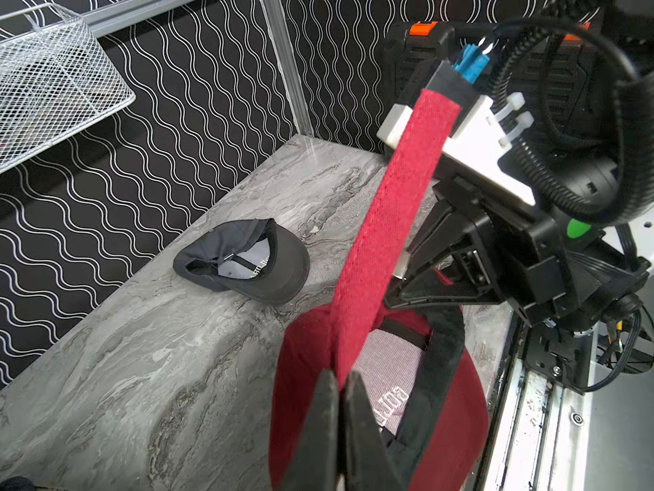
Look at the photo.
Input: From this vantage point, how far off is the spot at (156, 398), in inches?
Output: 18.3 in.
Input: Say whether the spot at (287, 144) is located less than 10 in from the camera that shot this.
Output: No.
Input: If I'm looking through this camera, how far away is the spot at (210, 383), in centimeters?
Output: 46.0 cm.
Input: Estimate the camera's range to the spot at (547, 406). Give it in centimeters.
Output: 34.8 cm.
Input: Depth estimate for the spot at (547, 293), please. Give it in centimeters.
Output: 15.8 cm.
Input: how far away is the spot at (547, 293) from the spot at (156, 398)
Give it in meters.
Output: 0.542 m.
